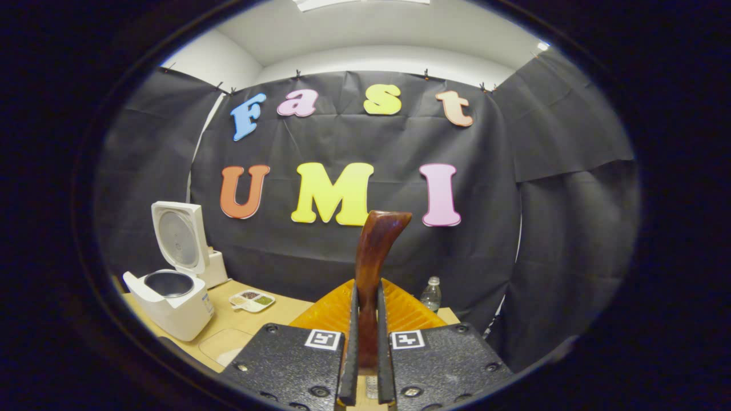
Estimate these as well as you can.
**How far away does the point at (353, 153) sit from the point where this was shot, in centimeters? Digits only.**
82.0

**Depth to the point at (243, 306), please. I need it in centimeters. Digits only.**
47.2

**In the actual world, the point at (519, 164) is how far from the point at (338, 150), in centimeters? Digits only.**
91.5

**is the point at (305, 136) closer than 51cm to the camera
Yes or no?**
No

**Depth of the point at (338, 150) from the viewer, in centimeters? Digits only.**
82.5

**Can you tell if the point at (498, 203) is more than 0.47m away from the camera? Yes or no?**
Yes

